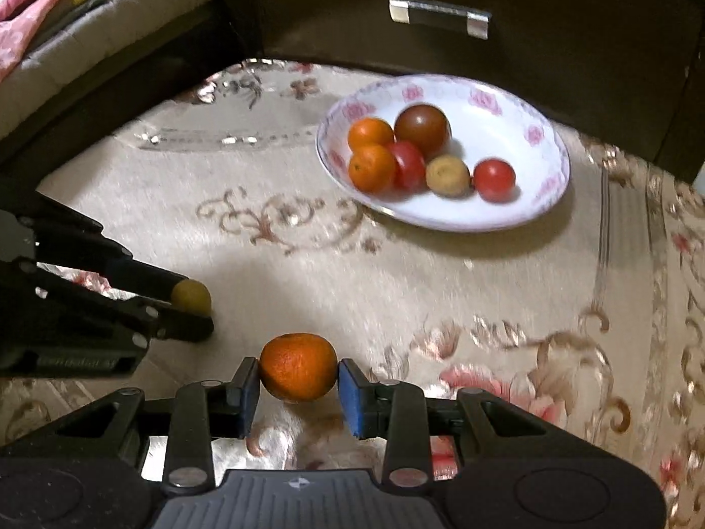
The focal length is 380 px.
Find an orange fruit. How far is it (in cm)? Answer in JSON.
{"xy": [297, 363], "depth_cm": 13.2}
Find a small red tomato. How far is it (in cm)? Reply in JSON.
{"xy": [495, 178], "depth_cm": 20.8}
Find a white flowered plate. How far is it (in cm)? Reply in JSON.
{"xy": [492, 122], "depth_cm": 26.1}
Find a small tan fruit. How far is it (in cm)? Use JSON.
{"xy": [447, 173], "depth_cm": 21.7}
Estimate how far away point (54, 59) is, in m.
0.26
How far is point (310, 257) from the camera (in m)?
0.23
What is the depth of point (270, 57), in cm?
40.7
